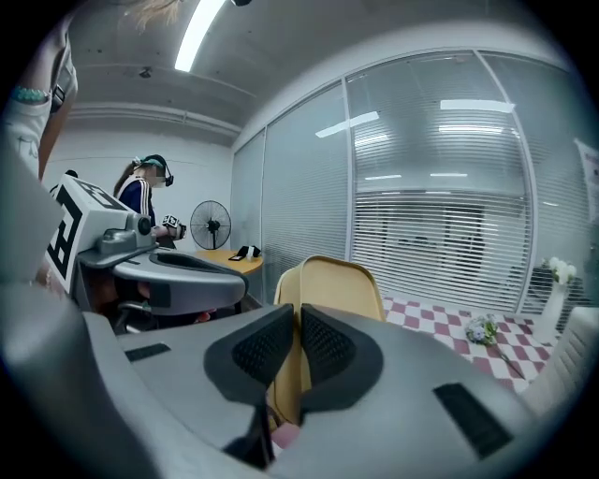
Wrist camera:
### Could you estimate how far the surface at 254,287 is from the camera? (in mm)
Approximately 1813 mm.

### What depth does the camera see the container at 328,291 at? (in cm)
Approximately 13.3 cm.

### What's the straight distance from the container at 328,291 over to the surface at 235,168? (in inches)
About 101.2 in.

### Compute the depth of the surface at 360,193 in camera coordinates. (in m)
The camera is 0.809 m from the surface at 360,193.

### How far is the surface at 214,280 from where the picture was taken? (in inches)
About 3.4 in from the camera.

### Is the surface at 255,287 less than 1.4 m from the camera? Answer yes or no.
No

